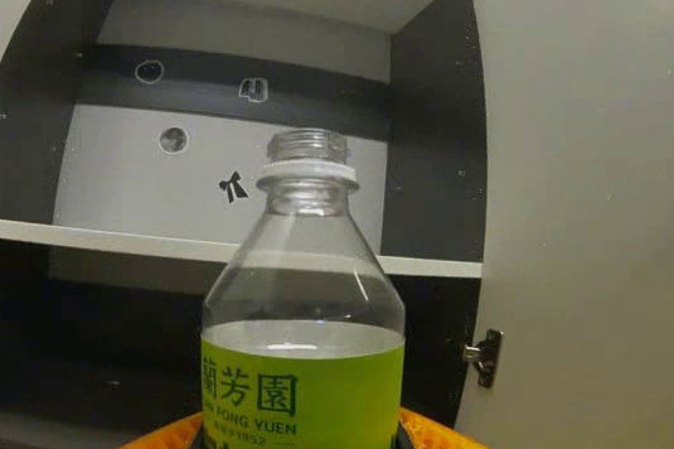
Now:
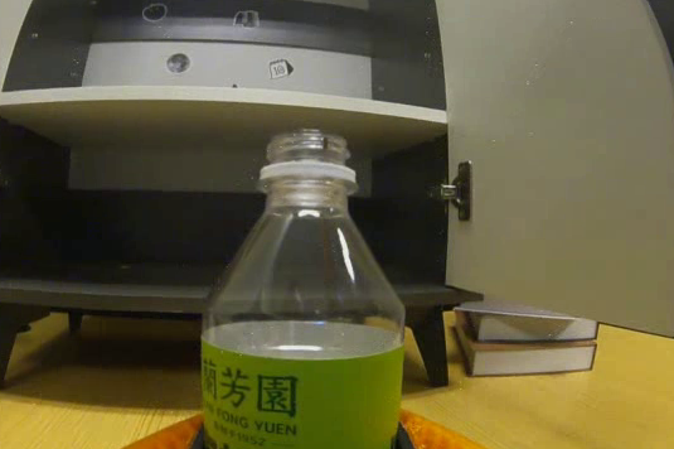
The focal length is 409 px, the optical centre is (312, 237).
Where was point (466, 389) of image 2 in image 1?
out of view
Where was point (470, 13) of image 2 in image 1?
[532, 145]
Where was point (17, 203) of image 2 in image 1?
out of view
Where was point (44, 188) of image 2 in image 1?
[22, 290]
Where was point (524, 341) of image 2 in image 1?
out of view
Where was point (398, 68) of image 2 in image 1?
[423, 171]
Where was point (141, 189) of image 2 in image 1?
[128, 287]
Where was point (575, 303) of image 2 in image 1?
out of view
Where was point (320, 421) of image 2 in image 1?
moved
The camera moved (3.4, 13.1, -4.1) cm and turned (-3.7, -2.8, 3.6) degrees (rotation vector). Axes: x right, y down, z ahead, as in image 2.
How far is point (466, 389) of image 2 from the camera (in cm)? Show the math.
Match in image 1: out of view, so can't triangulate
Estimated depth ≈ 38.0 cm
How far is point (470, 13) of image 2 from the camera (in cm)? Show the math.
Match in image 1: (532, 145)
Lens distortion: too large to triangulate
Estimated depth ≈ 31.7 cm
